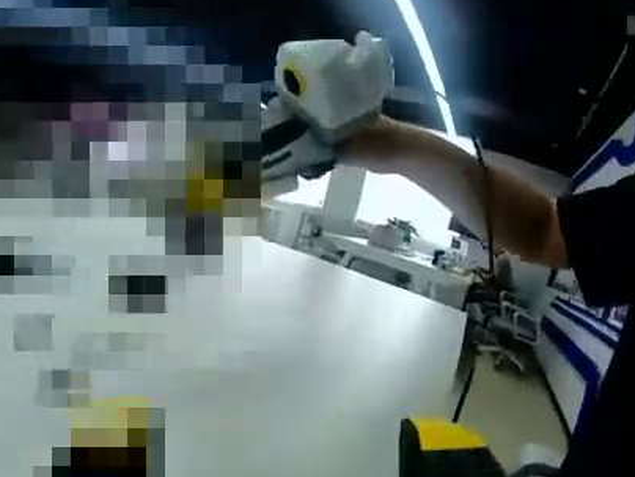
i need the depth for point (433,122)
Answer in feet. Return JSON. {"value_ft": 14}
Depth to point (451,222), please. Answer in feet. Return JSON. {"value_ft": 13}
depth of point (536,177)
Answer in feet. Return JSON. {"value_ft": 12}
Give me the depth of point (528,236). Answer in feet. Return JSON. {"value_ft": 1}
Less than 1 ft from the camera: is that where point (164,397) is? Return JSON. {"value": true}
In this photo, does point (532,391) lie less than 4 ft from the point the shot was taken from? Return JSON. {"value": false}
